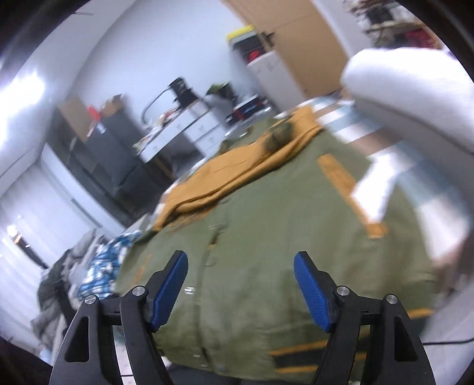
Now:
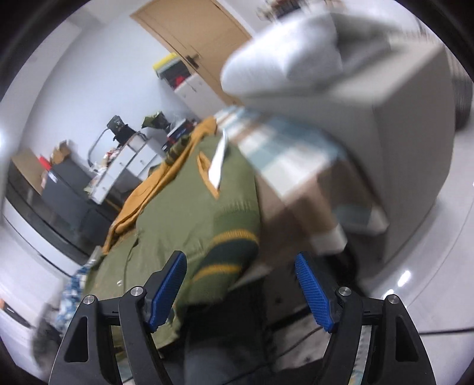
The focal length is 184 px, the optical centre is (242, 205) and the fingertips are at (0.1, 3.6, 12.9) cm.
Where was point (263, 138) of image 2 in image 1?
[400, 166]
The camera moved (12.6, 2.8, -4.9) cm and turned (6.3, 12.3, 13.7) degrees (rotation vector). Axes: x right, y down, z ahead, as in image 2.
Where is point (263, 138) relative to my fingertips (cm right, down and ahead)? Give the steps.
In image 1: (400, 166)
Lens distortion: too large to triangulate
Depth: about 27.7 cm
Right of the camera: about 3.3 cm
Down from the camera: about -10.7 cm
Offset = (right, down, depth) - fingertips = (3.3, -10.7, 27.7) - (0.1, 3.6, 12.9) = (3.2, -14.3, 14.8) cm
Between the fingers? no
